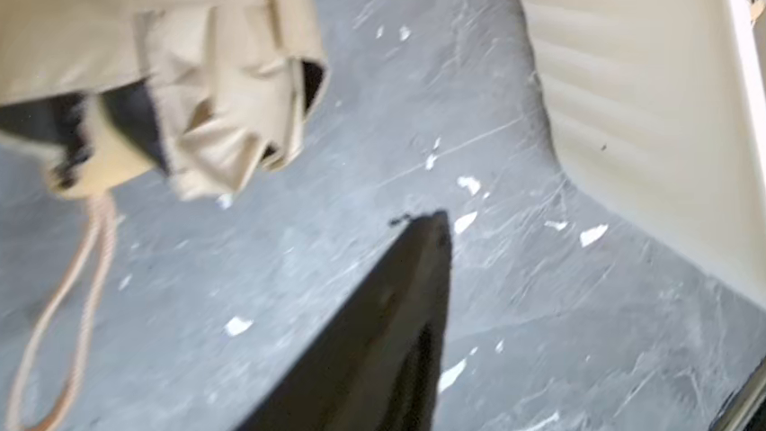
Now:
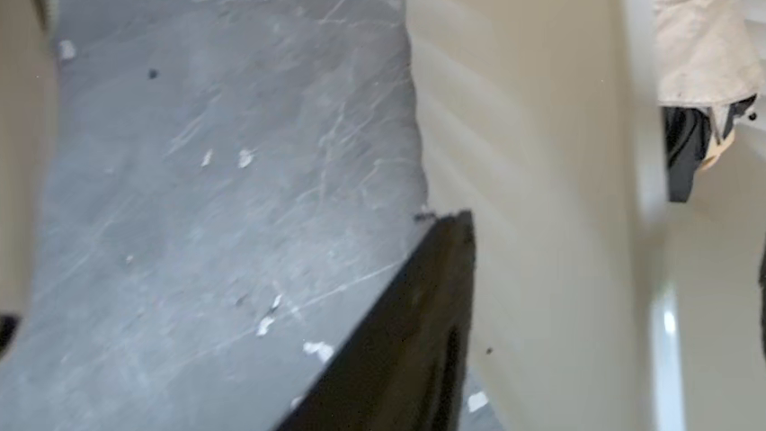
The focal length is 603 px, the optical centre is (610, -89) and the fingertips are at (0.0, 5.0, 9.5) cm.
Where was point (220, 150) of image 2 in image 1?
[388, 26]
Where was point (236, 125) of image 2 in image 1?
[396, 8]
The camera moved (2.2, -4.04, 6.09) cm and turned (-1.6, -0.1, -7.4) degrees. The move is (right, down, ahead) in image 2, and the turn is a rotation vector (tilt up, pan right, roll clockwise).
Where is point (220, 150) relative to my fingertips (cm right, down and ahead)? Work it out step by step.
Same point in image 1: (388, 26)
Lens distortion: small
With the camera's turn undone = (388, 26) rotated by (1.6, 0.1, 7.4) degrees = (378, -21)
Disparity in y = -21 - 150 = -171 px
Pixels from centre = -21 - (-89) = 68 px
Depth = (focal length * move down - pixels from centre * move ahead) / disparity = (603 * (-4.04) - 68 * 6.09) / (-171) = (-2436.12 - 414.12) / (-171) = -2850.24 / (-171) = 16.7 cm
Right of the camera ~ -10.8 cm
Down from the camera ~ 6.2 cm
Offset = (right, down, depth) - fingertips = (-10.8, 6.2, 16.7) - (0.0, 5.0, 9.5) = (-10.8, 1.2, 7.2) cm
Is that point where the fingertips would close? no
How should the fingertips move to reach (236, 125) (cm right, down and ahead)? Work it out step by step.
Same point in image 1: (396, 8)
Lens distortion: small
With the camera's turn undone = (396, 8) rotated by (1.6, 0.1, 7.4) degrees = (388, -37)
Disparity in y = -37 - 125 = -162 px
Pixels from centre = -37 - (-89) = 52 px
Depth = (focal length * move down - pixels from centre * move ahead) / disparity = (603 * (-4.04) - 52 * 6.09) / (-162) = (-2436.12 - 316.68) / (-162) = -2752.8 / (-162) = 17.0 cm
Right of the camera ~ -10.6 cm
Down from the camera ~ 5.7 cm
Offset = (right, down, depth) - fingertips = (-10.6, 5.7, 17.0) - (0.0, 5.0, 9.5) = (-10.6, 0.7, 7.5) cm
Is that point where the fingertips would close? no
